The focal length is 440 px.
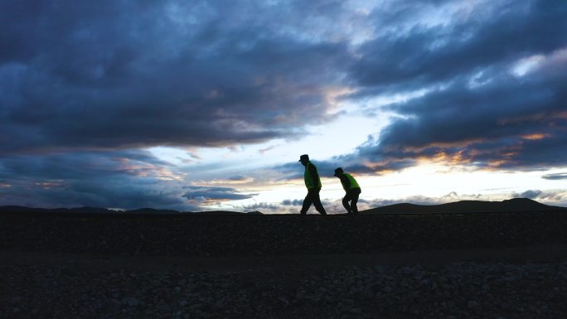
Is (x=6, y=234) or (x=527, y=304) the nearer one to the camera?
(x=527, y=304)

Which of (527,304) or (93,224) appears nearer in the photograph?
(527,304)

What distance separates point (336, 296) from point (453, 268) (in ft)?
11.0

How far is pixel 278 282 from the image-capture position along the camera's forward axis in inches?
420

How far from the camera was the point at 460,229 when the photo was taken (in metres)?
15.3

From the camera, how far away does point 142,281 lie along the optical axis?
10.6m

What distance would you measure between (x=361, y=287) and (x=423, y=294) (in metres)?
1.39

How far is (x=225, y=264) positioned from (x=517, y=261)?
8.23 meters

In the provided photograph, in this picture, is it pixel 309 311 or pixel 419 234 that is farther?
pixel 419 234

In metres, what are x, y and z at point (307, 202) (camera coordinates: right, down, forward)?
(0.89, 1.57, 16.12)

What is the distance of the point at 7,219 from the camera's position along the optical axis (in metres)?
14.0

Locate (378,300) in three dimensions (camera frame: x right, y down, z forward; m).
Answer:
(2.11, 3.13, 9.81)

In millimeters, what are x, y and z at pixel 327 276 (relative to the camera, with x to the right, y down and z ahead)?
(1097, 2890, 10938)

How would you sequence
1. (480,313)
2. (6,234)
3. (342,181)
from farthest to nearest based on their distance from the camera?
1. (342,181)
2. (6,234)
3. (480,313)

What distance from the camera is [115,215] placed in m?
15.3

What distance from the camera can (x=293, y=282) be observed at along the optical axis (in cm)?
1062

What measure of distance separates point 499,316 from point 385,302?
7.63ft

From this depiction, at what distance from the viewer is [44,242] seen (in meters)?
13.4

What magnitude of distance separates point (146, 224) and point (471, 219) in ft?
37.0

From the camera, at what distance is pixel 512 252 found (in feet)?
45.1

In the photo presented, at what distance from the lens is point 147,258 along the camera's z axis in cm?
1258

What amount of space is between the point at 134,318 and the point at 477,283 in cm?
775

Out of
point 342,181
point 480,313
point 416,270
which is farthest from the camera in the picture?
point 342,181
